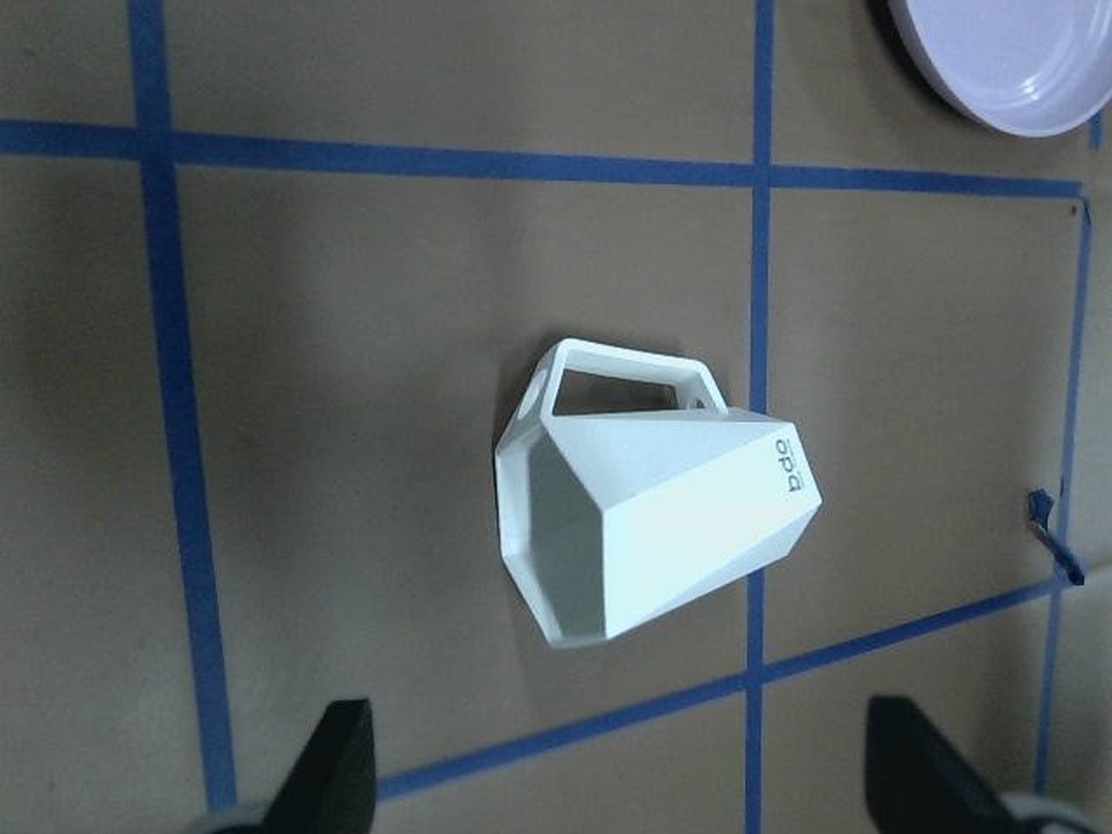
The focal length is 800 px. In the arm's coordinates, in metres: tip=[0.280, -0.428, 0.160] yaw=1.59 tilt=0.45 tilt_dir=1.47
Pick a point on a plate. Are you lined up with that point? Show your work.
Plate: pixel (1025, 65)
Where the gripper would land: (407, 512)
Error right in the picture ≈ 0.331 m
Error up in the picture ≈ 0.197 m
Picture right, in the arm's axes = (cos(yaw), sin(yaw)) = (cos(1.59), sin(1.59)) = (-0.019, 1.000)
Picture up, in the arm's axes = (-sin(yaw), cos(yaw)) = (-1.000, -0.019)
Move = error right × picture right + error up × picture up = 0.331 × (-0.019, 1.000) + 0.197 × (-1.000, -0.019) = (-0.203, 0.327) m
Goal = tip + move = (0.280, -0.428) + (-0.203, 0.327) = (0.077, -0.101) m
Distance to move = √((-0.203)² + 0.327²) = 0.385 m
Lined up (within 0.02 m)? 0.385 ≥ 0.02, so no
